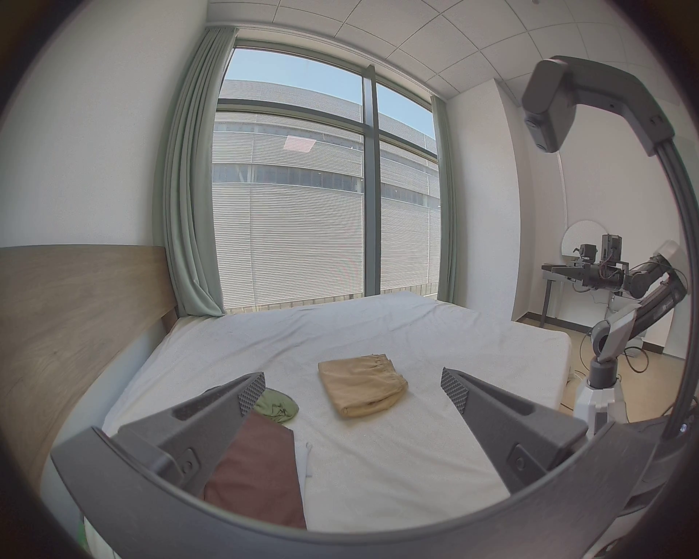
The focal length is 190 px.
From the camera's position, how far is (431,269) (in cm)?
217.0

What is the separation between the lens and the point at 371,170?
1.62 meters

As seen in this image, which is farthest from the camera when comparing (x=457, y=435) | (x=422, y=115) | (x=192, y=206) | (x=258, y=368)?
(x=422, y=115)

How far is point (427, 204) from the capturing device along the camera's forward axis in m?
2.05

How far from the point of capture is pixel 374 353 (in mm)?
746

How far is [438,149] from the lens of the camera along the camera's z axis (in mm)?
1902

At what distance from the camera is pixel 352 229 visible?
172.2cm

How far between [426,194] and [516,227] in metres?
1.06

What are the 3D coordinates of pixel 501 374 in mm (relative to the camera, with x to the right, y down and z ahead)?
(550, 340, 519)

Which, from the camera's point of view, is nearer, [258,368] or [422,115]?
[258,368]

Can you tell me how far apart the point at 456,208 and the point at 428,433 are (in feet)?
7.53

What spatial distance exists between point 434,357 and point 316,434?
0.53m

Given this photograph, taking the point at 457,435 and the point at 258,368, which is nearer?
the point at 457,435

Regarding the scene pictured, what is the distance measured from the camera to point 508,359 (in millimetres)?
593

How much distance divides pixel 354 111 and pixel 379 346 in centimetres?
216.2

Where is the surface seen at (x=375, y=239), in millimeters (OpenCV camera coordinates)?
(235, -368, 1690)

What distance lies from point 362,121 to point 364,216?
3.440 feet

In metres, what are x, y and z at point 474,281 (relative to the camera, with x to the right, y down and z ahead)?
(1.430, 0.021, 1.922)

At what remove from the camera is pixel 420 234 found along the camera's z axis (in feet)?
6.66

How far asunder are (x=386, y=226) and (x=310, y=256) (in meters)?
0.81

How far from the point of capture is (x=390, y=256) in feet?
6.11

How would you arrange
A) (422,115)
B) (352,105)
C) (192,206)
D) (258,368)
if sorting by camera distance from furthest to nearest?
(422,115)
(352,105)
(192,206)
(258,368)
